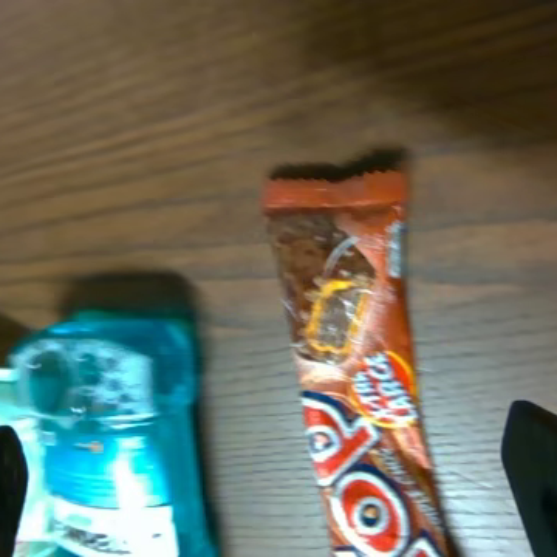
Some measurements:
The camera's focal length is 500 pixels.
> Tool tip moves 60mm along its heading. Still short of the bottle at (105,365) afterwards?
Yes.
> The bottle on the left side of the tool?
Yes.
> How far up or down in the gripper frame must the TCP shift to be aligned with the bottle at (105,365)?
38mm down.
